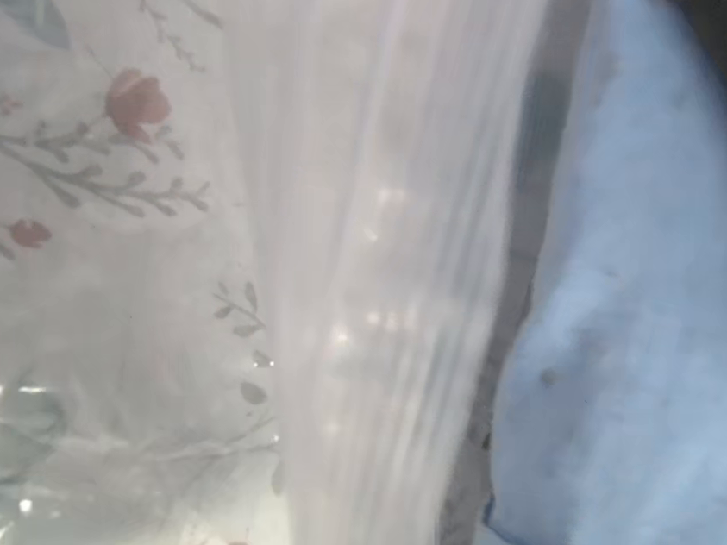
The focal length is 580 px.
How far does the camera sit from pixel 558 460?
10.1 centimetres

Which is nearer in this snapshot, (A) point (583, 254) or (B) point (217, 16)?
(A) point (583, 254)

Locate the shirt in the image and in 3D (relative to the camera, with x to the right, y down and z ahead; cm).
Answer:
(653,368), at (4.7, 1.5, 9.2)

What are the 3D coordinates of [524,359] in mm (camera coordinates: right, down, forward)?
(29, 15, 105)

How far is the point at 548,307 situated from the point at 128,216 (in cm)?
8.0

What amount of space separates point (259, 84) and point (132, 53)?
0.023 meters

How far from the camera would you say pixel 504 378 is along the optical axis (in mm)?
109

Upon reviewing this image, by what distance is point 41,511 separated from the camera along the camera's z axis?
10.9 cm

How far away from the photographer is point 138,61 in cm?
11.3

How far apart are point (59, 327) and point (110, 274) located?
1.3 cm

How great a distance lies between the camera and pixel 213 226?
4.63 inches

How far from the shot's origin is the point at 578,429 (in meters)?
0.098

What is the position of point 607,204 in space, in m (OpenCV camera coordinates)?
(0.039, -0.009, 0.093)

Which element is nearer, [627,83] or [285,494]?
[627,83]

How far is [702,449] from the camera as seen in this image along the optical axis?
9.2 centimetres

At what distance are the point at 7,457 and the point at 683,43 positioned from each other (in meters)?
0.130

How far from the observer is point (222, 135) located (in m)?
0.118
